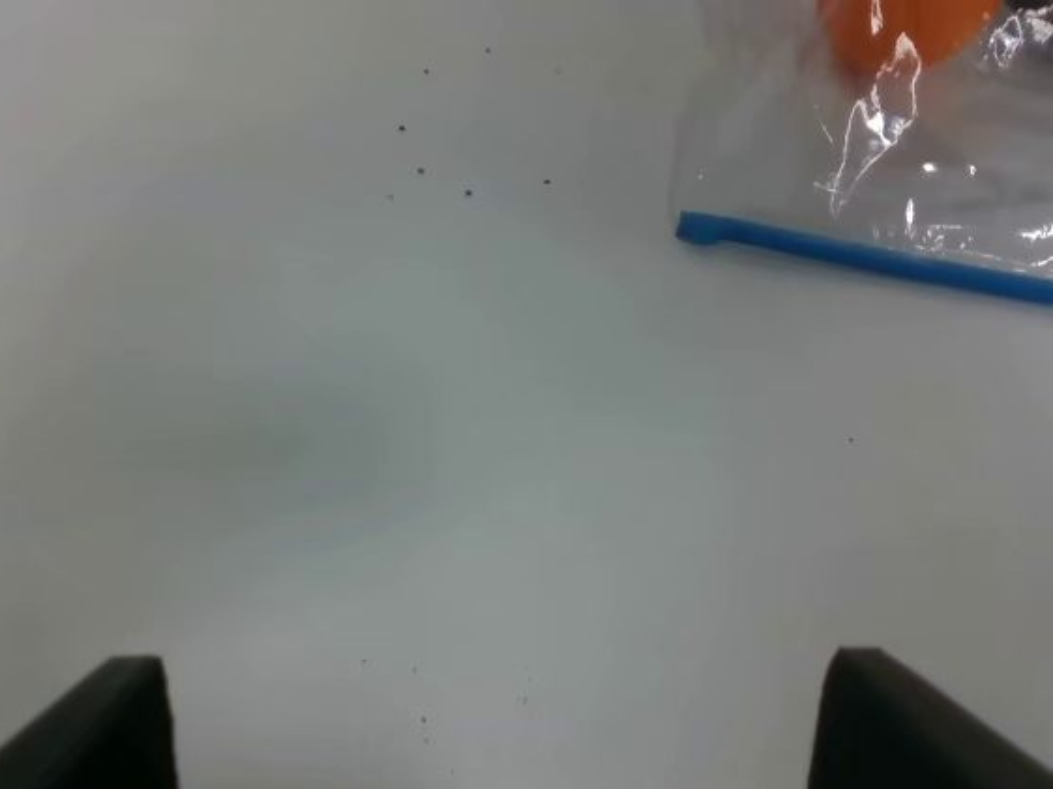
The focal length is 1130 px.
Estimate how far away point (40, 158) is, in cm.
46.7
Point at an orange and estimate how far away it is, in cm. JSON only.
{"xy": [904, 29], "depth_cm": 50.0}
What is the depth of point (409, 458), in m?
0.402
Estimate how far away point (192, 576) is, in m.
0.377
